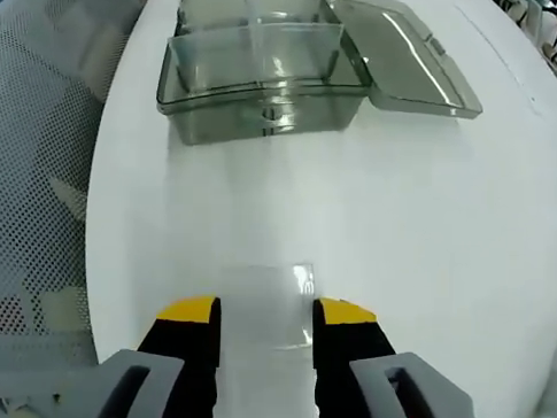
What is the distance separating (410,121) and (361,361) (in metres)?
0.171

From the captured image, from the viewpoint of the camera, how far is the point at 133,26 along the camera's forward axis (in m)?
0.205

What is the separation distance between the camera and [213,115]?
0.116 m

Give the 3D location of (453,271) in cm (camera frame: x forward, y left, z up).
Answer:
(13.1, -11.9, -4.5)

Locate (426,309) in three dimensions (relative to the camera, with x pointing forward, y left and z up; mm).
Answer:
(125, -95, -66)

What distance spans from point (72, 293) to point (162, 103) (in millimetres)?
145

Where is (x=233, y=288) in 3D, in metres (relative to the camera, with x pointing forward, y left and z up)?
(0.126, 0.024, -0.044)

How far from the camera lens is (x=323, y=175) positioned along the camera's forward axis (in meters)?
0.145

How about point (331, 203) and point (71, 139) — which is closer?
point (331, 203)

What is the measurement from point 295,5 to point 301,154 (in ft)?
0.545

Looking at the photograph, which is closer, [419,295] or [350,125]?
[419,295]

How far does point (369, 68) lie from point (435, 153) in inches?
3.44

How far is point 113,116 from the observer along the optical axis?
15.3 cm

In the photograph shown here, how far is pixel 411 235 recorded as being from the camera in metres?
0.137

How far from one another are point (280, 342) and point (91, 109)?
266 mm

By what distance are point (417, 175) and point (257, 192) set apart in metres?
0.110

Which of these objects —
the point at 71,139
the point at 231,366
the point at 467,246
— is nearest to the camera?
the point at 231,366

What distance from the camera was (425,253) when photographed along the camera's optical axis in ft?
0.441

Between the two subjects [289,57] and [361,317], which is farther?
[289,57]

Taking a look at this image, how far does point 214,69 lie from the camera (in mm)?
143

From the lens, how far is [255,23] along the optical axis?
0.600ft

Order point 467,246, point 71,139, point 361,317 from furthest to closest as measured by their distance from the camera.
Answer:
point 71,139, point 467,246, point 361,317

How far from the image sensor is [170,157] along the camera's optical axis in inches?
5.70
